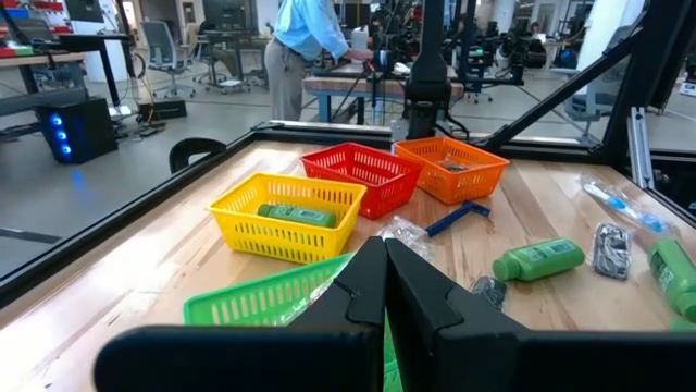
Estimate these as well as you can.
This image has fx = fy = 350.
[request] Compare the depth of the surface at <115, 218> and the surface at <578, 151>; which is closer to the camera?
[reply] surface at <115, 218>
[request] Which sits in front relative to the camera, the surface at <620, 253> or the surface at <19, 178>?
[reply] surface at <620, 253>
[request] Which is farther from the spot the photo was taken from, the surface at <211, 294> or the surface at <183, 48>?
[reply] surface at <183, 48>
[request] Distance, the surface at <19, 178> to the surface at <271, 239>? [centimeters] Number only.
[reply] 329.6
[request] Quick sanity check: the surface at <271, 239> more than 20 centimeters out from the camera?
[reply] Yes
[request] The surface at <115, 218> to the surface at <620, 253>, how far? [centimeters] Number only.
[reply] 60.6
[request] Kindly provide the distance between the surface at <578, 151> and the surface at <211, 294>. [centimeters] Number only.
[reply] 72.5
